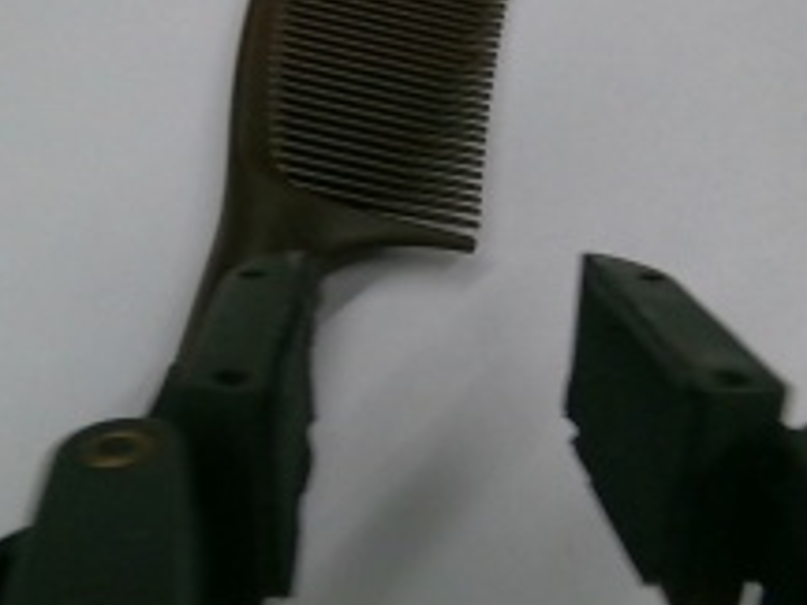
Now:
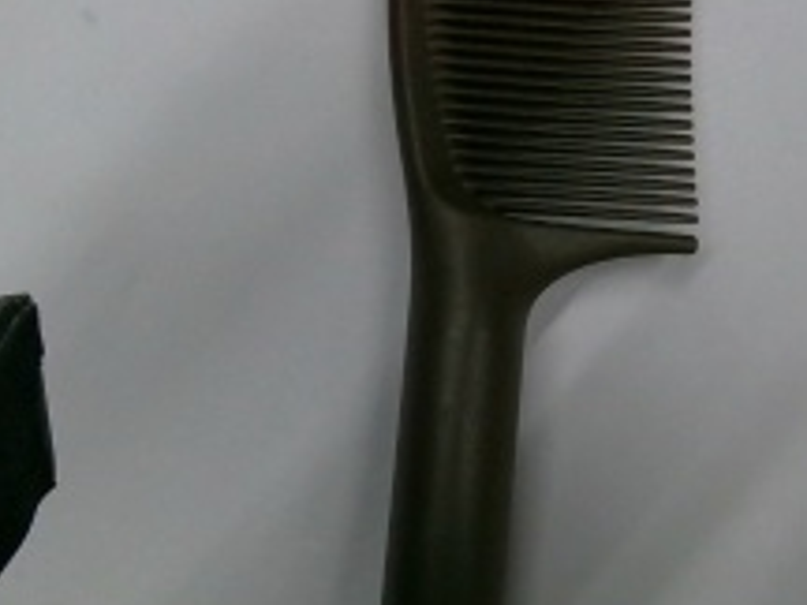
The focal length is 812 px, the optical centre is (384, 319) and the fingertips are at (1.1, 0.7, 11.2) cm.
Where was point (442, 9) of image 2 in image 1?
[294, 3]
